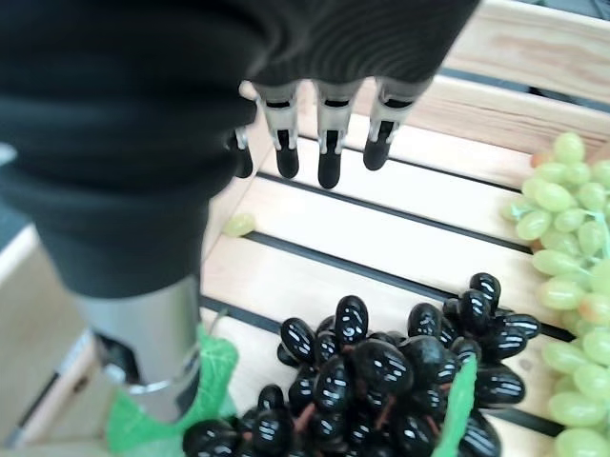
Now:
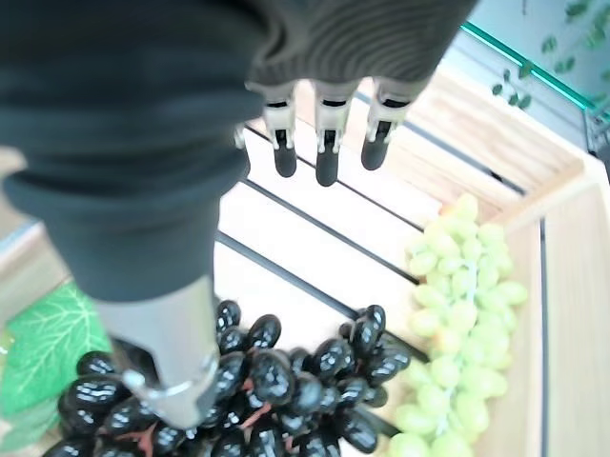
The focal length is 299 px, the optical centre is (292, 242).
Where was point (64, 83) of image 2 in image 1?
on the gripper
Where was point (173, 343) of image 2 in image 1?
on the gripper
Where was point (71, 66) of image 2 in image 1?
on the gripper
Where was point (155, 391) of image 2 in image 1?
on the gripper
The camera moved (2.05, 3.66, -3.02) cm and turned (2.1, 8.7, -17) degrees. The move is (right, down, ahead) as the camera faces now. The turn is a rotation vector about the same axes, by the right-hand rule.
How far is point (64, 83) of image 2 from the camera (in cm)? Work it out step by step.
In image 1: it moves with the camera, so can't triangulate
Depth by eye ≈ 3.9 cm
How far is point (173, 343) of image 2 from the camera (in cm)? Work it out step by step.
In image 1: it moves with the camera, so can't triangulate
Depth by eye ≈ 6.7 cm
